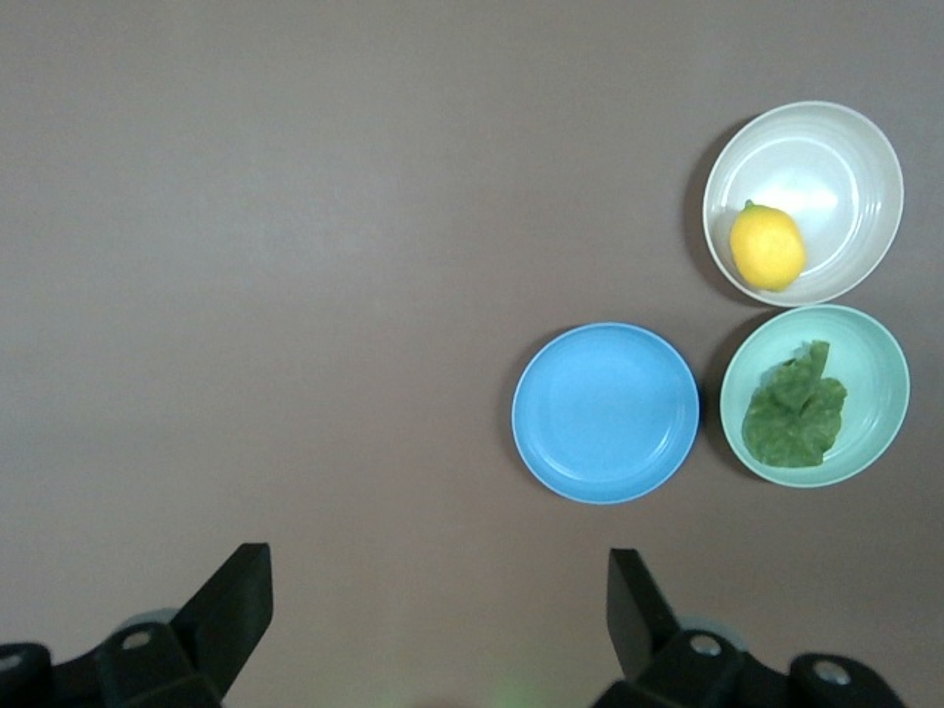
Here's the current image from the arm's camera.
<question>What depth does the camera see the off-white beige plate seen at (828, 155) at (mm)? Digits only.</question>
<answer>573</answer>
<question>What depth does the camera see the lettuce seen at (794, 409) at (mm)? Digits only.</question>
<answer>603</answer>
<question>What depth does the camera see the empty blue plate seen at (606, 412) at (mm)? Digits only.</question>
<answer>625</answer>
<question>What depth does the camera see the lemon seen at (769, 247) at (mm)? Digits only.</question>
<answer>547</answer>
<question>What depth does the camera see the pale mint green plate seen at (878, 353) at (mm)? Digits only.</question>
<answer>593</answer>
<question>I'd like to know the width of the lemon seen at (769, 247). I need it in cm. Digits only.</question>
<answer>7</answer>
